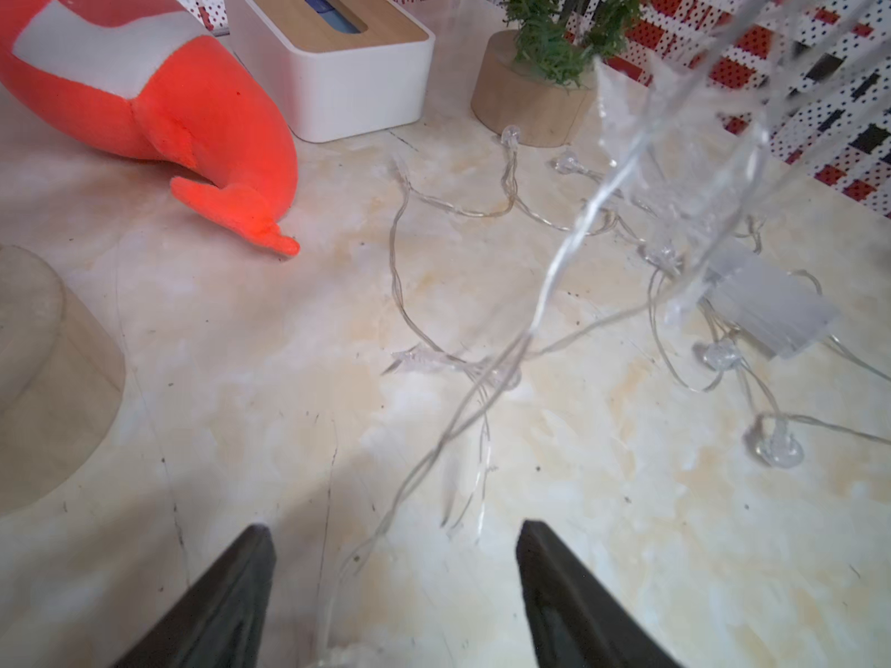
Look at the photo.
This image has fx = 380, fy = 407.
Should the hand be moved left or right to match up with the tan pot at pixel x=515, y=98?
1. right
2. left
1. right
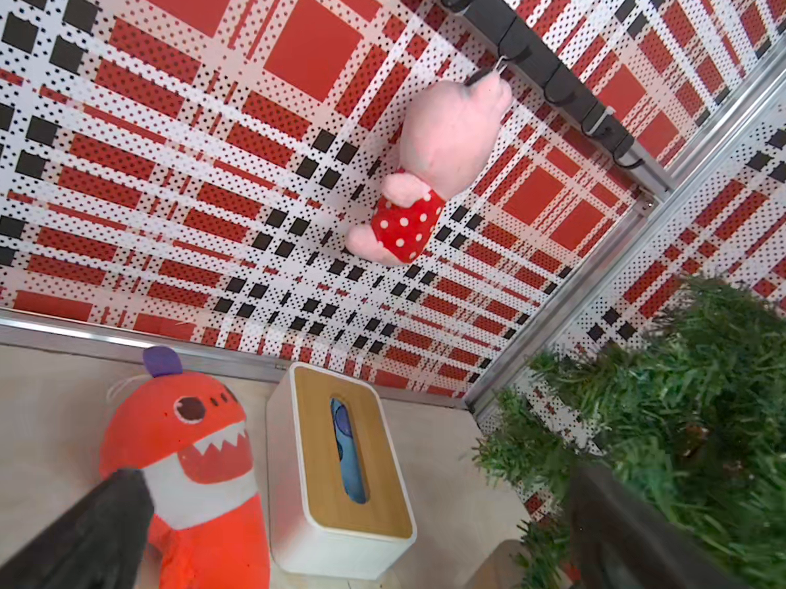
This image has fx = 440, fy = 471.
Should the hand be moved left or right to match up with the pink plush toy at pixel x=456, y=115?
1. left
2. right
2. right
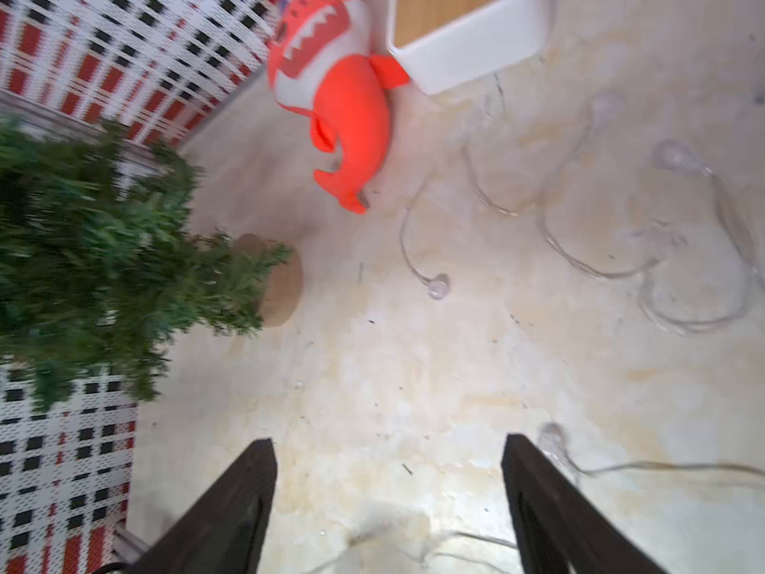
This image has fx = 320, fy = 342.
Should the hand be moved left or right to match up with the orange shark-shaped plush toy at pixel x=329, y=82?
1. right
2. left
2. left
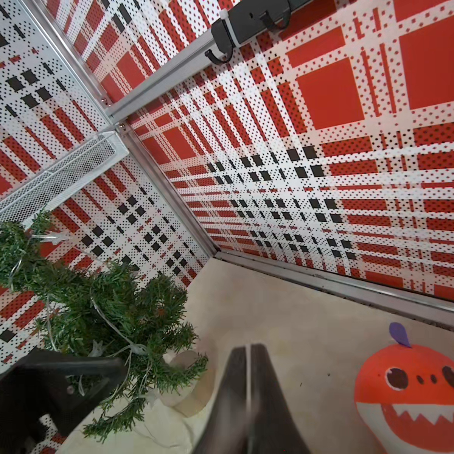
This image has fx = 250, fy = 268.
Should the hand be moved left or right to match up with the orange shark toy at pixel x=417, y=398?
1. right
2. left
1. right
